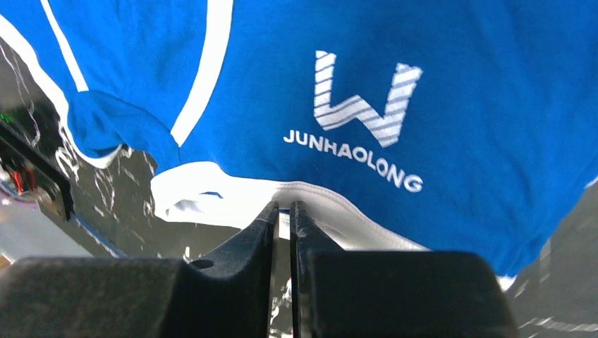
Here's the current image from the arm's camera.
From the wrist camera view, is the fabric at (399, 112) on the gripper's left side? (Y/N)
N
